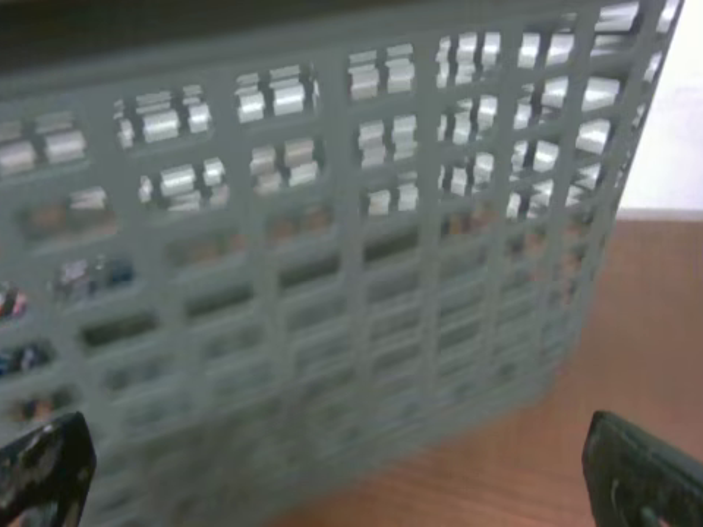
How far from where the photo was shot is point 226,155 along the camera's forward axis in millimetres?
147

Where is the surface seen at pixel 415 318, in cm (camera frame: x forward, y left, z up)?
(22.7, -3.0, -2.6)

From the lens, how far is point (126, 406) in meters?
0.19

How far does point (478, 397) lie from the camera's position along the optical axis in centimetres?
29.3

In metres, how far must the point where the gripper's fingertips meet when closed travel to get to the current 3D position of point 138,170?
0.10

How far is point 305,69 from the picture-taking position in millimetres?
145

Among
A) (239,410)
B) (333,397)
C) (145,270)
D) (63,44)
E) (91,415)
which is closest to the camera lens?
(63,44)

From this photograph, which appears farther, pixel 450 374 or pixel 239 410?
pixel 450 374

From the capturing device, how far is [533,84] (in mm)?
178

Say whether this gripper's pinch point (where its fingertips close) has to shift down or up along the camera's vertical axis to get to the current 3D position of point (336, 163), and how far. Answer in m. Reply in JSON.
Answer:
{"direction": "up", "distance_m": 0.069}

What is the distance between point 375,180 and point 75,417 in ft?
0.40

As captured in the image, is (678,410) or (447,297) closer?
(447,297)

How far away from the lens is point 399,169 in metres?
0.18

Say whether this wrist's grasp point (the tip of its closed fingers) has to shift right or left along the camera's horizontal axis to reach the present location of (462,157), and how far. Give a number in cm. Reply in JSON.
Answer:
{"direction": "right", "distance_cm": 4.5}

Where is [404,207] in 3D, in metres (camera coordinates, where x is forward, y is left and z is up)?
(0.193, -0.022, 0.023)

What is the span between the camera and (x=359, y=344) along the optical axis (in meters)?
0.22

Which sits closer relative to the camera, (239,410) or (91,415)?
(91,415)

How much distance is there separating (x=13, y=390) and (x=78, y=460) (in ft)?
0.33

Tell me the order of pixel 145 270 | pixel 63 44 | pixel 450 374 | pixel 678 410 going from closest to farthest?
pixel 63 44, pixel 145 270, pixel 450 374, pixel 678 410

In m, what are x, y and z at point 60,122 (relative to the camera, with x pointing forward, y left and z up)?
(0.131, 0.082, 0.040)

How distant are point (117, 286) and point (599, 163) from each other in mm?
213

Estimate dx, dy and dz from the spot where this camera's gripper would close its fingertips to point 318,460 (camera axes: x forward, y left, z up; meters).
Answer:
(0.167, 0.016, -0.074)

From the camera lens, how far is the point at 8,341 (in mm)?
152

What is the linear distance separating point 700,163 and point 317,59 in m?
0.54

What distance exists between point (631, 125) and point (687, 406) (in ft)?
0.67

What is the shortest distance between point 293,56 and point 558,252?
0.560 feet

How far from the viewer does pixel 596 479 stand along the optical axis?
90 millimetres
